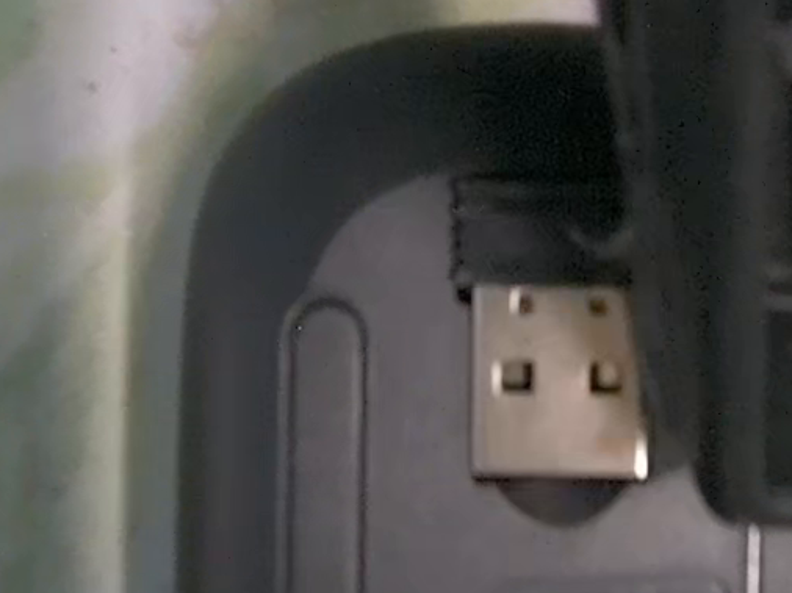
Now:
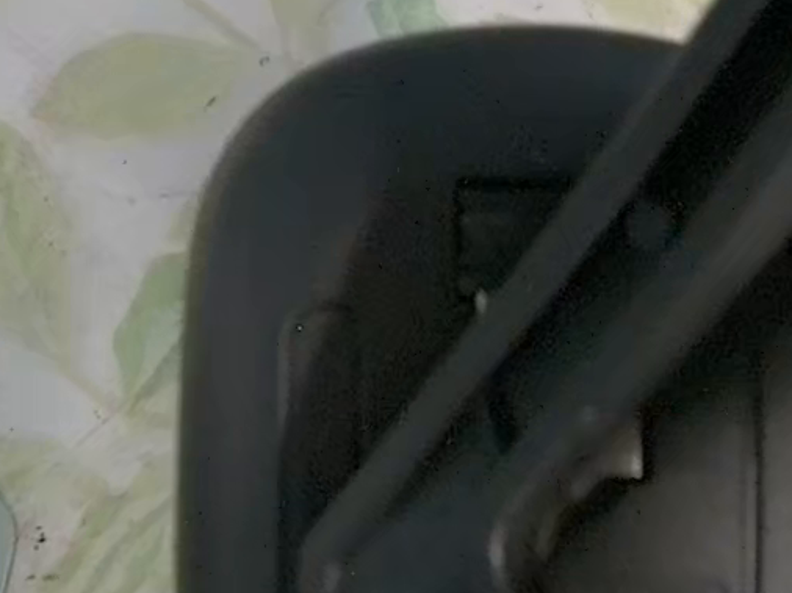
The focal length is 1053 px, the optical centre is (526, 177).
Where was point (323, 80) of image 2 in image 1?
moved
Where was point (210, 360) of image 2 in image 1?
on the gripper
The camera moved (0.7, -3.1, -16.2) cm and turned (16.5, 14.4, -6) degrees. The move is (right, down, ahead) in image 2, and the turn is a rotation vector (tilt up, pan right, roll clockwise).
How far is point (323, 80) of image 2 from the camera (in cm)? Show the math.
In image 1: it moved, so can't triangulate
Depth ≈ 8.1 cm
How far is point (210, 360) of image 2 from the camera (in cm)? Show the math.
In image 1: it moves with the camera, so can't triangulate
Depth ≈ 7.9 cm
